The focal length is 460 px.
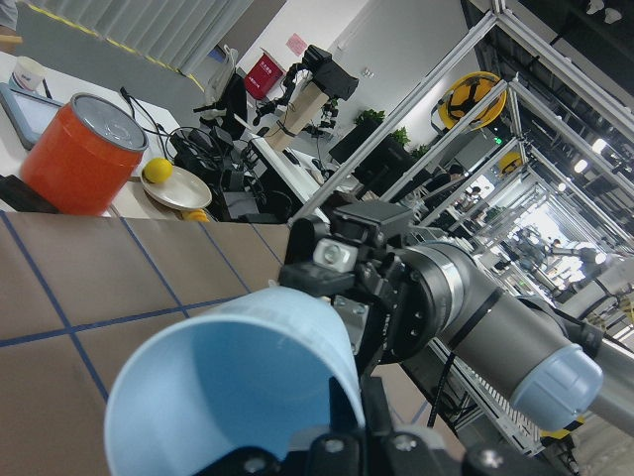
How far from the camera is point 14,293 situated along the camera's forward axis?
0.629m

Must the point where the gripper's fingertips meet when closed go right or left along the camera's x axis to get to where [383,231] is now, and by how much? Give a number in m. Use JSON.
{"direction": "right", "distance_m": 0.021}

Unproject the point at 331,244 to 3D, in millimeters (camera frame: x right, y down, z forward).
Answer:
(5, 4, 237)

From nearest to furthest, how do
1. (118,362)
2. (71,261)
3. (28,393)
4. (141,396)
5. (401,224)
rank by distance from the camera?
(141,396) < (401,224) < (28,393) < (118,362) < (71,261)

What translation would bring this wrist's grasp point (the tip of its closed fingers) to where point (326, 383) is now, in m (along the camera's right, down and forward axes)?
(-0.010, 0.008, 0.047)

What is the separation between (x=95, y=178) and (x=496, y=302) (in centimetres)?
74.1

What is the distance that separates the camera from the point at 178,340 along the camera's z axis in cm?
17.2

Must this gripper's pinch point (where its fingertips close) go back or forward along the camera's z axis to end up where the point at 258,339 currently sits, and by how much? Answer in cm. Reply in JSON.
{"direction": "forward", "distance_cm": 5.1}

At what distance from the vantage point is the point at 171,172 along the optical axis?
48.84 inches

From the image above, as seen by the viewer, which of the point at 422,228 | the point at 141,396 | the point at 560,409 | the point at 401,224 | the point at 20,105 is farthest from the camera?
the point at 20,105

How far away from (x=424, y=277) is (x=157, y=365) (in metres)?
0.187

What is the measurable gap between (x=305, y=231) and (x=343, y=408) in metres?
0.217

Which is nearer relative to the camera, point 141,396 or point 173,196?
point 141,396

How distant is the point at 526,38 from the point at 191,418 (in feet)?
3.871

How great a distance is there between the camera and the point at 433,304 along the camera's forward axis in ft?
0.955

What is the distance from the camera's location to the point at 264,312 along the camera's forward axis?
154 millimetres

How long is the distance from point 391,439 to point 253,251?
110.9 cm

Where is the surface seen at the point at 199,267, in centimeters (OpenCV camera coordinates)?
(-26.0, 6.5, 98.0)

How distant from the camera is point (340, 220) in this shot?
24.2cm

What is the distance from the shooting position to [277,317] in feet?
0.496

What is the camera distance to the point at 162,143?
1418 mm

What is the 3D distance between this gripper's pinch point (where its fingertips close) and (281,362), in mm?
61

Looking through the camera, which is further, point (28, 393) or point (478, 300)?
point (28, 393)

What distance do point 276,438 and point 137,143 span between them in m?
0.798

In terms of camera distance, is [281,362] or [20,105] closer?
[281,362]

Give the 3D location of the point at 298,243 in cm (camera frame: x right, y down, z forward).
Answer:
(-1.7, 0.5, 35.0)

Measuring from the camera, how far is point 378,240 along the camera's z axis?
239 mm
